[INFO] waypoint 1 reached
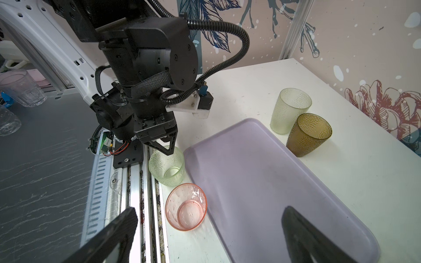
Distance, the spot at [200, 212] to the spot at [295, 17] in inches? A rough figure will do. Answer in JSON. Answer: {"estimate_in": 33}
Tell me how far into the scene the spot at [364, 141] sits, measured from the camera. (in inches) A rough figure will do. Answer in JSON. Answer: {"estimate_in": 18}
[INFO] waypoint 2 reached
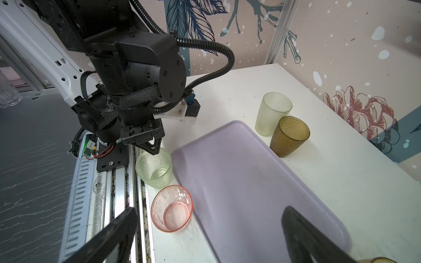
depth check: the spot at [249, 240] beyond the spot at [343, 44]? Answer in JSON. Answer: {"estimate": false}
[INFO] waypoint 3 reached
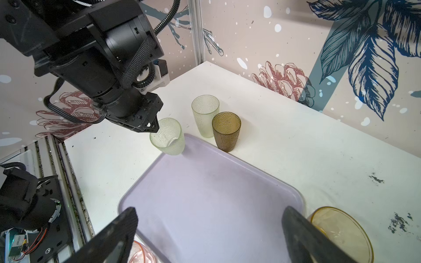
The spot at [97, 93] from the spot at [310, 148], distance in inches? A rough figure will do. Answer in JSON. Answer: {"estimate_in": 20}
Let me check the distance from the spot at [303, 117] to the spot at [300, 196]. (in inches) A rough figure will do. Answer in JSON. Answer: {"estimate_in": 11}
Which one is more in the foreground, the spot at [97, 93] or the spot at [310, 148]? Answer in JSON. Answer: {"estimate": "spot at [97, 93]"}
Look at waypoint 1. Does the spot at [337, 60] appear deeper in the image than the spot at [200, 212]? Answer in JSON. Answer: {"estimate": true}
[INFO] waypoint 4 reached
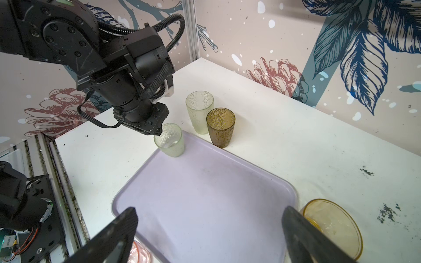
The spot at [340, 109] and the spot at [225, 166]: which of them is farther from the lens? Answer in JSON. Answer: {"estimate": "spot at [340, 109]"}
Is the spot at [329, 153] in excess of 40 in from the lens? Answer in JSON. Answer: {"estimate": false}
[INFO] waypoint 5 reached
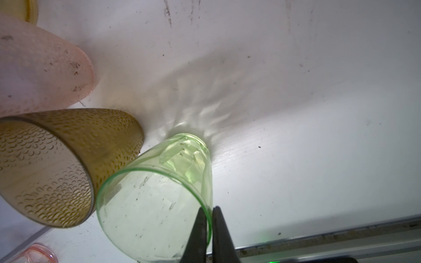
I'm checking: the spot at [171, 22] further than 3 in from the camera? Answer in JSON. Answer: {"estimate": true}
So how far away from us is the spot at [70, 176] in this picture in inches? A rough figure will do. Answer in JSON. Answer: {"estimate_in": 5}
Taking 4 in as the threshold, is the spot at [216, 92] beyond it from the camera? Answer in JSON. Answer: {"estimate": true}
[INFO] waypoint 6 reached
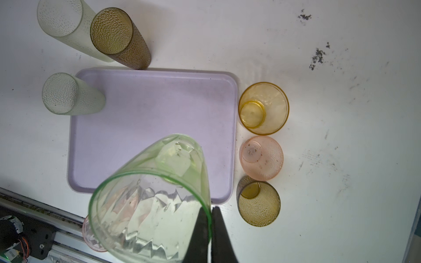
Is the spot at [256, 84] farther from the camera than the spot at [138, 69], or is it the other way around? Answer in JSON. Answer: {"estimate": "spot at [138, 69]"}
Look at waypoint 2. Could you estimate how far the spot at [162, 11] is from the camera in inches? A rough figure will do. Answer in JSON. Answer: {"estimate_in": 21}
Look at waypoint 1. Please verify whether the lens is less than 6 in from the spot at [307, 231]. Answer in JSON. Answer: {"estimate": true}
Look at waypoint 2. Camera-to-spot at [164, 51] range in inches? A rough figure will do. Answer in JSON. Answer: {"estimate_in": 6}
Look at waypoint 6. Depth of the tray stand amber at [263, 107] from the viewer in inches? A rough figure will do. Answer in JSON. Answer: {"estimate_in": 13}
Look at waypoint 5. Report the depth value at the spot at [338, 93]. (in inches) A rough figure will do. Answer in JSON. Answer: {"estimate_in": 5}
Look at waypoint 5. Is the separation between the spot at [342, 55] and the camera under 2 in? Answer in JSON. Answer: {"estimate": false}
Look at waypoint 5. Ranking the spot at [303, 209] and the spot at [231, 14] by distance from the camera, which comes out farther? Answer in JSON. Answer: {"estimate": "spot at [303, 209]"}
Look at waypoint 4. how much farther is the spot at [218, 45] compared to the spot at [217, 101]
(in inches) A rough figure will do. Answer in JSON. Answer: {"estimate_in": 5}
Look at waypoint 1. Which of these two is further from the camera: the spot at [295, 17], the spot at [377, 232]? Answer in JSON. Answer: {"estimate": "spot at [295, 17]"}
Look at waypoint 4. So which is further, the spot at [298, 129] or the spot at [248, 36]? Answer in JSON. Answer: {"estimate": "spot at [248, 36]"}
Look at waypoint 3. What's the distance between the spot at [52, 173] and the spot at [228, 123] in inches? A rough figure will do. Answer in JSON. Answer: {"estimate_in": 22}
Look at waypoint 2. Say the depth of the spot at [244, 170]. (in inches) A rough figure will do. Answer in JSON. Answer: {"estimate_in": 16}
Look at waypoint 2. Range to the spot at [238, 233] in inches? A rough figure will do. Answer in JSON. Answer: {"estimate_in": 12}
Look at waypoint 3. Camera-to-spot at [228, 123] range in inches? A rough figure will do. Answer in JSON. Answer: {"estimate_in": 17}
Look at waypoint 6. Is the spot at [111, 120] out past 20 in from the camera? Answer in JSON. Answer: {"estimate": false}
